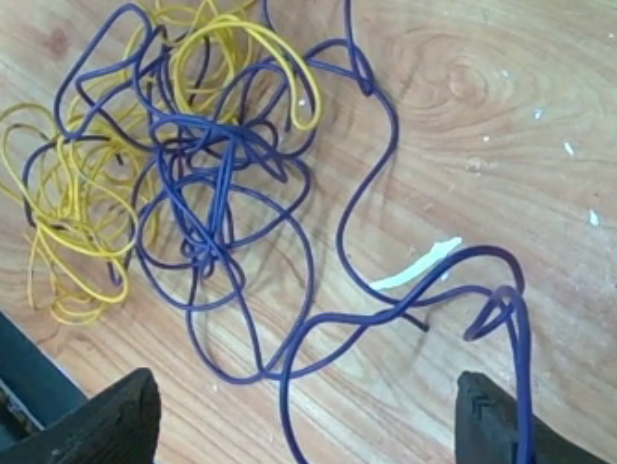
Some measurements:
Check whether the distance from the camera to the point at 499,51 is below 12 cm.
no

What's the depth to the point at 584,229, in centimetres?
roughly 21.2 cm

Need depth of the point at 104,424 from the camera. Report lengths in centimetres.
roughly 11.3 cm

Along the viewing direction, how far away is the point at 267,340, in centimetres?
roughly 26.7 cm

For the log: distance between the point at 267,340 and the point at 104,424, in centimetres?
roughly 15.5 cm

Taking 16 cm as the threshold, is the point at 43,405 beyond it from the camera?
yes

